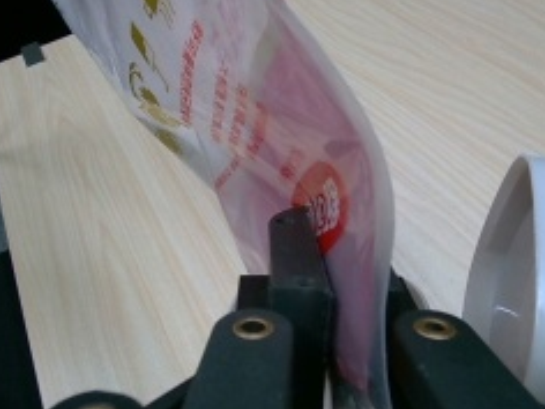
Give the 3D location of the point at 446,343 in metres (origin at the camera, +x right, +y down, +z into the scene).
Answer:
(0.024, 0.019, 0.067)

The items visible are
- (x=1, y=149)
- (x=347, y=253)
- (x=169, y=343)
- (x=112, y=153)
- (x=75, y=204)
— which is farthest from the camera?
(x=1, y=149)

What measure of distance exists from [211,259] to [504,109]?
0.25 m

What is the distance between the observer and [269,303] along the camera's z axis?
3.36 inches

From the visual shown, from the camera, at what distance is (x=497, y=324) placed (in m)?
0.15

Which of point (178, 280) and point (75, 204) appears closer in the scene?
point (178, 280)

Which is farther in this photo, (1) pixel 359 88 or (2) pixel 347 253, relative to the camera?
(1) pixel 359 88

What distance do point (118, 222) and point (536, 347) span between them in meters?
0.32

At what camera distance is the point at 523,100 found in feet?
1.29

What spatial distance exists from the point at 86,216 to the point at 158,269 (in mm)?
85

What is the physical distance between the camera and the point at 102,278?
0.34 m

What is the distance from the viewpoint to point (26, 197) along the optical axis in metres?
0.40

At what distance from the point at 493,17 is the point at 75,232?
416 mm

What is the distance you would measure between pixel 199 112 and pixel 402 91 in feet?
0.94

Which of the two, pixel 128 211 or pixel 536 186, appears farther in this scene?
pixel 128 211

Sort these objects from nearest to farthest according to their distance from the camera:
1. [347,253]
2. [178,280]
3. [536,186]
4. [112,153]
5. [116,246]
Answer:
[347,253] → [536,186] → [178,280] → [116,246] → [112,153]

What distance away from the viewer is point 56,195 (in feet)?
1.32

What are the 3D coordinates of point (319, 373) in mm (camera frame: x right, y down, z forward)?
(8, 29, 84)

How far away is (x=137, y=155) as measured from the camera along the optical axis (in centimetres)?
41.7

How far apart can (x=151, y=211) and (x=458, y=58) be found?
0.956 ft

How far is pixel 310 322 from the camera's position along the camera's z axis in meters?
0.08

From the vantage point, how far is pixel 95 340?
0.31 meters

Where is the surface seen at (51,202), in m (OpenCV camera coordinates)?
(-0.175, -0.002, 0.397)
